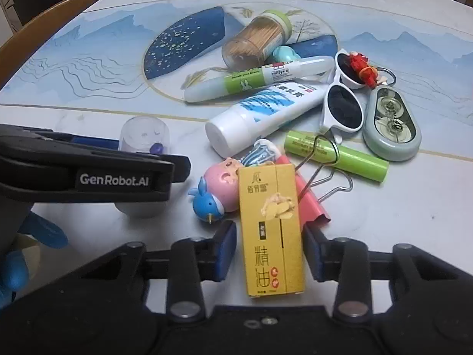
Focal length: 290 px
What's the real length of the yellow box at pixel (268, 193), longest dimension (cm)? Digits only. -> 6.6
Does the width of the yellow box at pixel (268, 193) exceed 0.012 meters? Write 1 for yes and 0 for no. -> 1
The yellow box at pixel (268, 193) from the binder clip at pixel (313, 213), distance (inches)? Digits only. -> 1.8
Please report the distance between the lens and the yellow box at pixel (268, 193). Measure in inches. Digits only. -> 5.6
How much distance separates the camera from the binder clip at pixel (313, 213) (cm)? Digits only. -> 17.4
